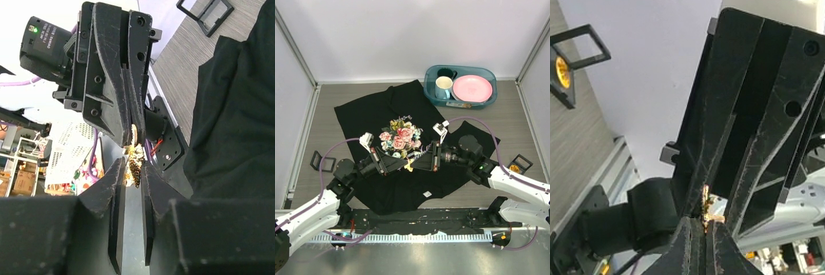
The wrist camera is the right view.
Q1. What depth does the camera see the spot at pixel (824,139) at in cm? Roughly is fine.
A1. 38

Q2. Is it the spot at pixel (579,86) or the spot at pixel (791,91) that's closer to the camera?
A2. spot at pixel (791,91)

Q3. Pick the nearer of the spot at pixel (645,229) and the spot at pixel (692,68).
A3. spot at pixel (645,229)

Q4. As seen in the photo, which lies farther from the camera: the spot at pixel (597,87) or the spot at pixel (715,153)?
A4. spot at pixel (597,87)

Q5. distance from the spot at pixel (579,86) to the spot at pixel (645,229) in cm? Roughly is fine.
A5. 30

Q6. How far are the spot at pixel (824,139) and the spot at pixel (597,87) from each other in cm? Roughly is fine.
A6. 50

